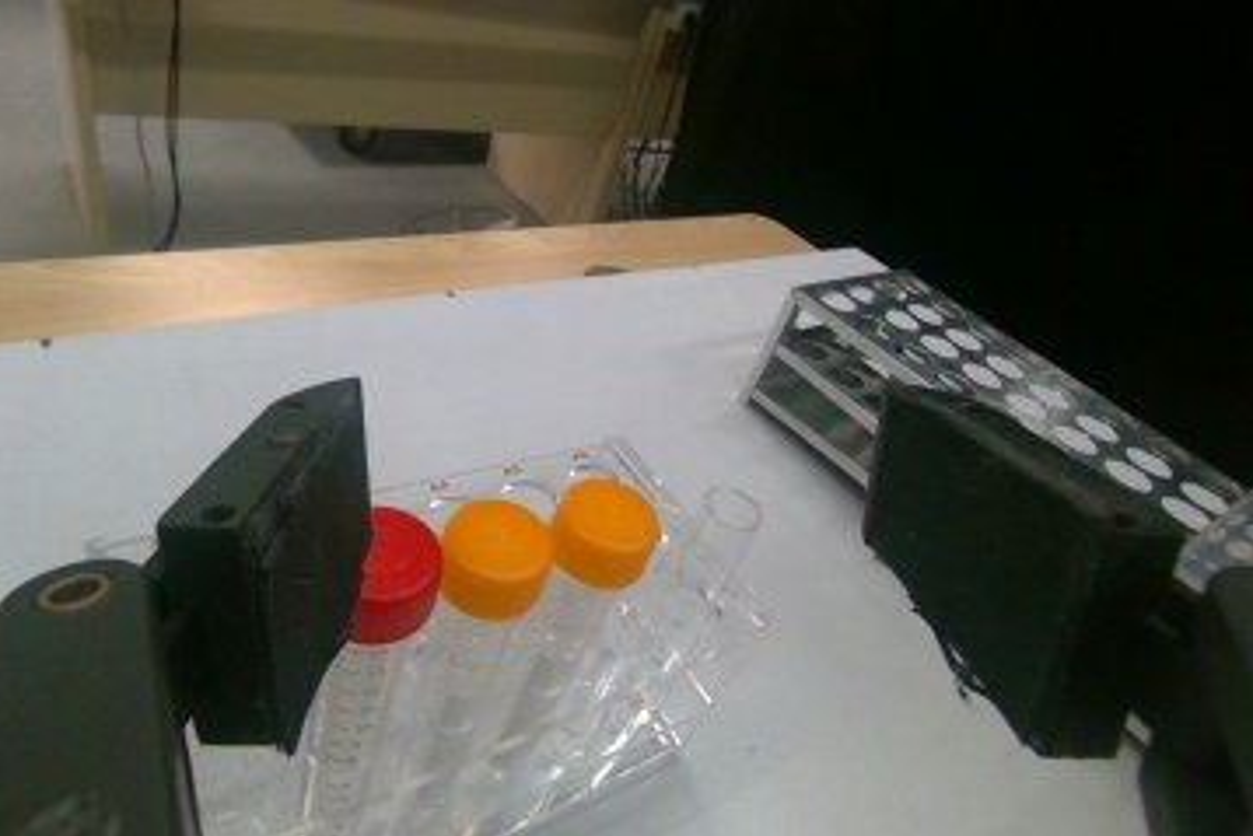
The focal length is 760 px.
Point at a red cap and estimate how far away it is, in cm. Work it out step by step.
Position in the image: (400, 568)
Opposite edges: (389, 640), (410, 516)
Span in the image = sqrt((410 - 389)^2 + (640 - 516)^2) = 126 px
True span: about 2.0 cm
Distance from the camera = focal length * true span / span in the image = 760 * 2.0 / 126 = 12.1 cm
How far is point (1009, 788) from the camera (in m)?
0.268
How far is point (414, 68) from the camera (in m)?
1.541
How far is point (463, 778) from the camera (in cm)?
18.1
